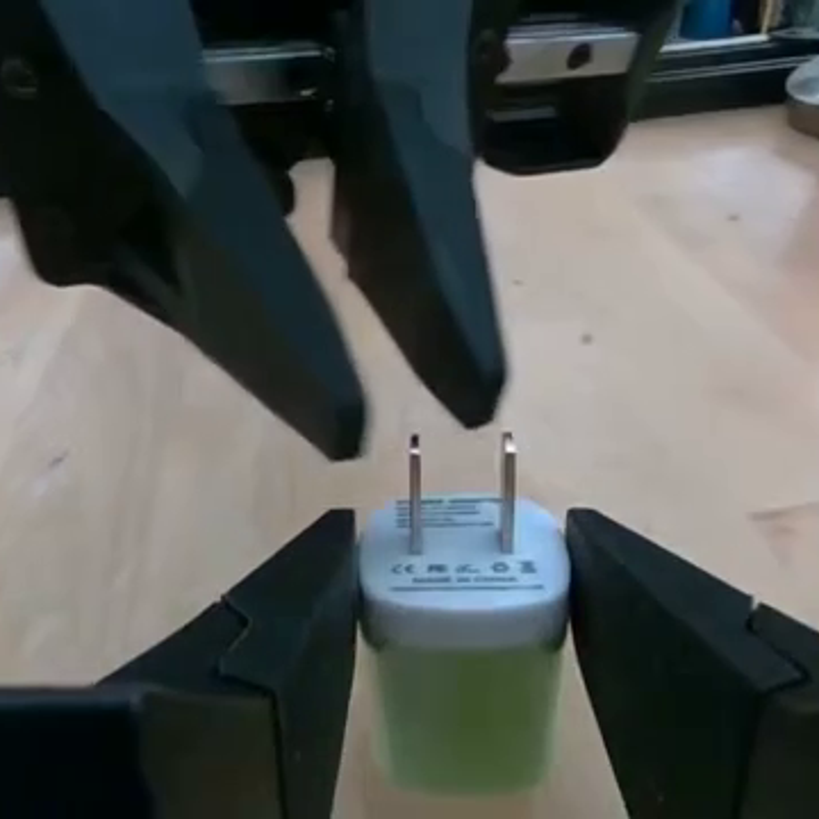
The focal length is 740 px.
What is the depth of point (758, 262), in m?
0.272
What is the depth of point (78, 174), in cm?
11.2
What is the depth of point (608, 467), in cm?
18.8
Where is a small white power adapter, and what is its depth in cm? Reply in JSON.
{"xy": [462, 553], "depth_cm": 9.8}
